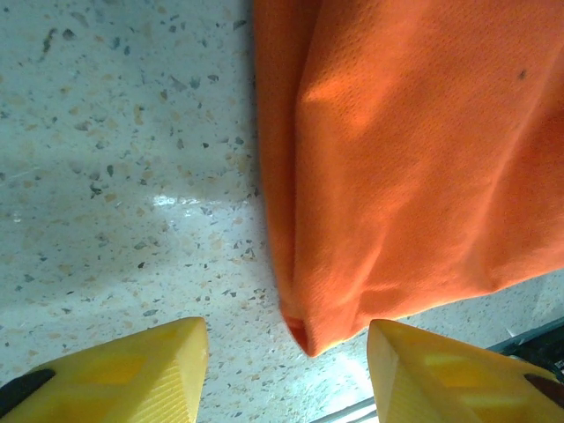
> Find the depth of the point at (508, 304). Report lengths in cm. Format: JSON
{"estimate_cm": 25.5}
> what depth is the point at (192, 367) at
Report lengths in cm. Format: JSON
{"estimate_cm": 8.1}
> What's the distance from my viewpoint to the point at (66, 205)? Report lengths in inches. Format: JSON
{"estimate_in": 3.5}
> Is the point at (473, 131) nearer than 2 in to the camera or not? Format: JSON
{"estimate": false}
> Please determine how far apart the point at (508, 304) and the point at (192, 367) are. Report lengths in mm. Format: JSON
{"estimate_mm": 260}
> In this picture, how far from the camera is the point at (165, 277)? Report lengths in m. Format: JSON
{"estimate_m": 0.111}
